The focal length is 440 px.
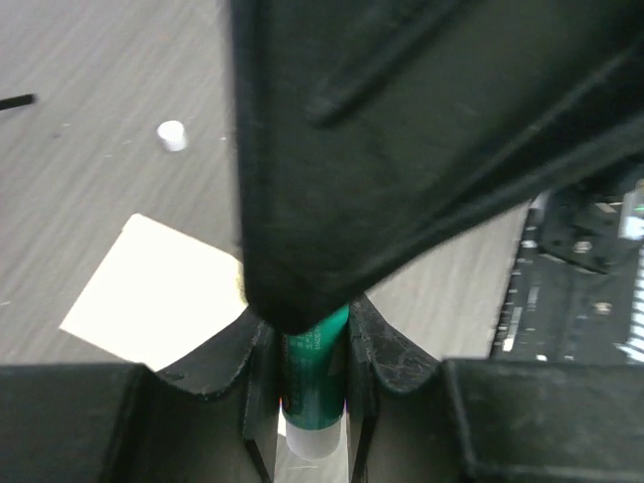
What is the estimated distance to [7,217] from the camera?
373 millimetres

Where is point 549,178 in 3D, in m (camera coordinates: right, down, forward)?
(0.028, -0.008, 0.053)

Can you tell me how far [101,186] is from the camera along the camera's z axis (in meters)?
0.390

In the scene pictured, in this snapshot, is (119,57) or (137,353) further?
(119,57)

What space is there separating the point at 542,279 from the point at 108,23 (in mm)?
509

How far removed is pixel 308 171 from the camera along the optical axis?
5.4cm

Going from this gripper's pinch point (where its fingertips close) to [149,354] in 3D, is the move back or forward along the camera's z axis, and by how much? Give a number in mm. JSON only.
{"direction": "forward", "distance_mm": 186}

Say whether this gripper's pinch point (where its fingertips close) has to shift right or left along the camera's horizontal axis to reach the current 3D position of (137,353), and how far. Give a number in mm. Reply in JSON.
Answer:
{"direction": "left", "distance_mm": 140}

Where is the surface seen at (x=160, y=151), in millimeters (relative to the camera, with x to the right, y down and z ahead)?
(-152, -85, 408)

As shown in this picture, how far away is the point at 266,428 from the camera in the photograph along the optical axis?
0.095 meters

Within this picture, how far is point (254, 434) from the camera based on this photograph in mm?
79

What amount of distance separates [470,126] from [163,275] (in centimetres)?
34.4

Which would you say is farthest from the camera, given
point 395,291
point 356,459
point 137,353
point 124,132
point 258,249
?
point 124,132

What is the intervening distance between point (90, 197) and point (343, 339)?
35.2 centimetres

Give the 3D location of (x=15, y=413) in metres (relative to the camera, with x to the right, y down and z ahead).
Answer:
(-0.023, 0.013, 0.032)

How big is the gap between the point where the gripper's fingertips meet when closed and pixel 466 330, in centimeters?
24.9

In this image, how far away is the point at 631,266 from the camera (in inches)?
15.23

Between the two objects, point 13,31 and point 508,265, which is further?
point 13,31

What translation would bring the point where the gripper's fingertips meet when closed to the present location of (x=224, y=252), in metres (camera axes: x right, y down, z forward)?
(-0.080, -0.010, 0.223)

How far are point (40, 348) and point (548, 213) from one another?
0.445 meters

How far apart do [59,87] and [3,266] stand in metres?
0.190

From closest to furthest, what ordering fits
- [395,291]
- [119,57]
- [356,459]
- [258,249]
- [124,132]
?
[258,249], [356,459], [395,291], [124,132], [119,57]

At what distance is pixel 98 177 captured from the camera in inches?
15.47

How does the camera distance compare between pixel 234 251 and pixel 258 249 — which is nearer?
pixel 258 249

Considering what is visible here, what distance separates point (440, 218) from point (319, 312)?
23 mm

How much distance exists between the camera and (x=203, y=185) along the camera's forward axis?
39.7cm

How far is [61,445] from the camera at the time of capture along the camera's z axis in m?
0.030
